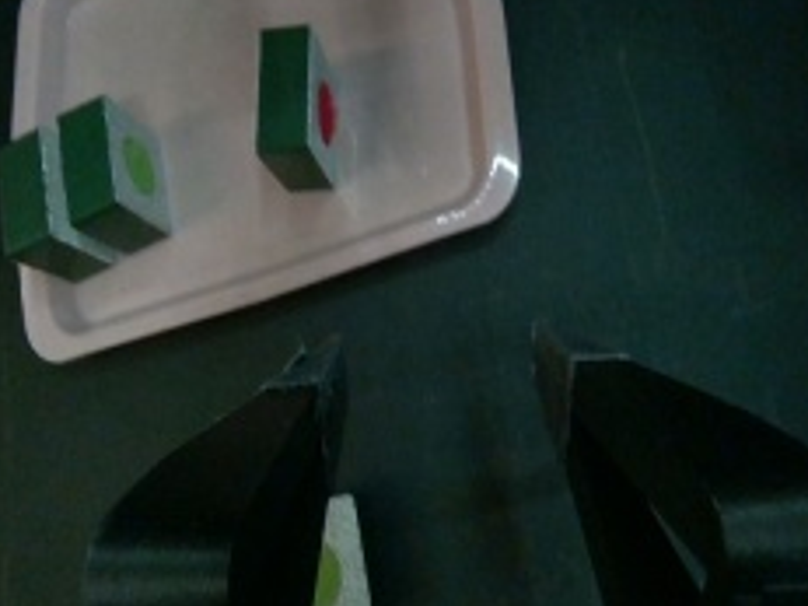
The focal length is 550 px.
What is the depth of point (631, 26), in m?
0.24
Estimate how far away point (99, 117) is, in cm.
23.4
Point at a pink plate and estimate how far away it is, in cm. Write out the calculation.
Position in the image: (442, 1)
Endpoints: (2, 172), (500, 6)
Apparent size = sqrt((500 - 2)^2 + (172 - 6)^2) = 525 px
Actual size ≈ 22.5 cm
Depth = focal length * actual size / apparent size = 550 * 22.5 / 525 = 23.6 cm
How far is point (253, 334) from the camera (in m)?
0.24
